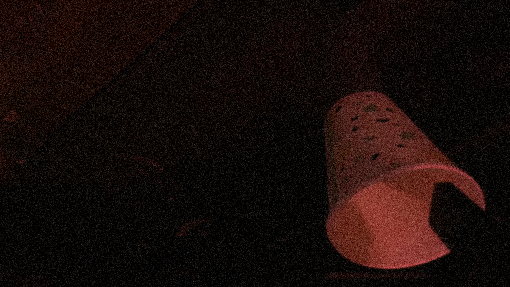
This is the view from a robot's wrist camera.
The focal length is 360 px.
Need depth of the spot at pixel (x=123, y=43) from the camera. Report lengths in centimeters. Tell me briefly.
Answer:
Estimated at 25cm.
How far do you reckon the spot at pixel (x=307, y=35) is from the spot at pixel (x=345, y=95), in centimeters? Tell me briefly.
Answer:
About 6cm apart.
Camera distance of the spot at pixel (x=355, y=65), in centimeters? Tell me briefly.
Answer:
26cm or so.
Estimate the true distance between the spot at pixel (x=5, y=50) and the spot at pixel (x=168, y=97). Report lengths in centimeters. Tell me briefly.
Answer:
~11cm
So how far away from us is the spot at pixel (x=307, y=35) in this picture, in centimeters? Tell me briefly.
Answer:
I'd estimate 25cm.
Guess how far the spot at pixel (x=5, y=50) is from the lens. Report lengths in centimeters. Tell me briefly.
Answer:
Depth: 26cm.
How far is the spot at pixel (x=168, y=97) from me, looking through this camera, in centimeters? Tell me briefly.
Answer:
I'd estimate 28cm.
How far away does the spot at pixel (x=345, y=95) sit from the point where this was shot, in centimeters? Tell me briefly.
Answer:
That's 28cm.
